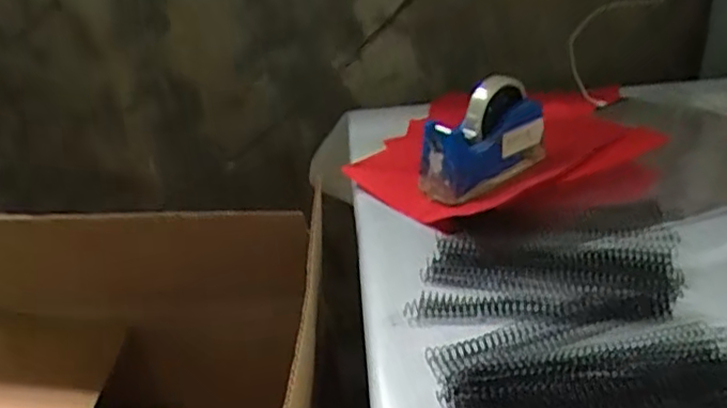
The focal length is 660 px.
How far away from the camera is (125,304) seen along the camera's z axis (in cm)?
76.7

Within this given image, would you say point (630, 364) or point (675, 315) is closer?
point (630, 364)

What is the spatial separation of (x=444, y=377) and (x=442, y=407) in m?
0.029

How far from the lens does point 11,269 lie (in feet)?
2.366

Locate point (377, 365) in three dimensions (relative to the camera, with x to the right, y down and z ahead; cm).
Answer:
(1.2, 13.3, 54.3)

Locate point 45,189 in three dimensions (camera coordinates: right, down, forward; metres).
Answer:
(-0.548, -0.025, 1.139)

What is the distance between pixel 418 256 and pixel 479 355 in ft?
0.454

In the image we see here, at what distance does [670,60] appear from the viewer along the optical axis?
106.5 centimetres

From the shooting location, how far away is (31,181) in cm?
111.9

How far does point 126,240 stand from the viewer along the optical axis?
0.686 metres

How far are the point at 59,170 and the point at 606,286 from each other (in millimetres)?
898

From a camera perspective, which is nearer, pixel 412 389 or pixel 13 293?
pixel 412 389

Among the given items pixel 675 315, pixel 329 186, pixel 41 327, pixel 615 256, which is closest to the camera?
pixel 675 315

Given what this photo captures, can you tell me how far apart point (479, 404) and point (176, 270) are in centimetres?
38.4

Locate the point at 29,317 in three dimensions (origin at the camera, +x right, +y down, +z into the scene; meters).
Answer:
(-0.402, 0.137, 0.796)

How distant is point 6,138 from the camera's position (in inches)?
41.17

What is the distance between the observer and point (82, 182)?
3.723 ft

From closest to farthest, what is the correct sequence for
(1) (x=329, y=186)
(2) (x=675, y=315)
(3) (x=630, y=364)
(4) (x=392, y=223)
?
1. (3) (x=630, y=364)
2. (2) (x=675, y=315)
3. (4) (x=392, y=223)
4. (1) (x=329, y=186)

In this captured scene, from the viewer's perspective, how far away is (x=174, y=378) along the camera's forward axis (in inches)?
35.74

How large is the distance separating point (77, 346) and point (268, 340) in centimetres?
23.5

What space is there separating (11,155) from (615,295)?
3.121 feet

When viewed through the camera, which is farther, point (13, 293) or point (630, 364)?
point (13, 293)

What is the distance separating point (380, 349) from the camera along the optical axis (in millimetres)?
559
